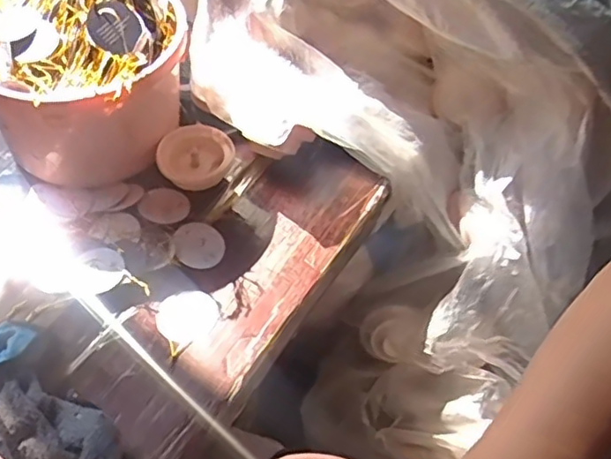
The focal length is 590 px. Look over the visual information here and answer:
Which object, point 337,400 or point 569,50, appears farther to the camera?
point 337,400

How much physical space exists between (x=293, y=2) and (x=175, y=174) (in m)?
0.24

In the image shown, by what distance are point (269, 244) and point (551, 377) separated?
0.930 feet

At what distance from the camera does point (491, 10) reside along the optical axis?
59.6cm

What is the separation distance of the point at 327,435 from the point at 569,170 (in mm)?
394

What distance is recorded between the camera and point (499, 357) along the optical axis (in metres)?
0.66

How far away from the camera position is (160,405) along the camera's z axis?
46.6 cm

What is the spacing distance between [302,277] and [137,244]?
0.16 metres

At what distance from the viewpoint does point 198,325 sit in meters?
0.52

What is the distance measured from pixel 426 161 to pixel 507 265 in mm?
136

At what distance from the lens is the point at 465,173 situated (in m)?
0.69

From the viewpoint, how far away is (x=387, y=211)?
26.64 inches

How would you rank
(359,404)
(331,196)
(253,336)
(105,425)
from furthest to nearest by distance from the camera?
(359,404) → (331,196) → (253,336) → (105,425)

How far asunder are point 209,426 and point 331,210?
0.26 metres

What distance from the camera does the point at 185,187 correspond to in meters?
0.60

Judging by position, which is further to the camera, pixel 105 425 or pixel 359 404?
pixel 359 404

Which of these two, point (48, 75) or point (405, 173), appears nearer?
point (48, 75)

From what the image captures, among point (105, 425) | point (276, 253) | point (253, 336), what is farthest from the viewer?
point (276, 253)

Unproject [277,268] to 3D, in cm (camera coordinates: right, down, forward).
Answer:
(-3.1, 3.8, 56.6)

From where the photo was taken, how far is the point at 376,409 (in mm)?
714

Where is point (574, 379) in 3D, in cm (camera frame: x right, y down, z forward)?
(14.6, 8.5, 36.5)

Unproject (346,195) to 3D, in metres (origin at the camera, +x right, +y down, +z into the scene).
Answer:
(0.037, -0.035, 0.637)

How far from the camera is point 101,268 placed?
1.721 ft
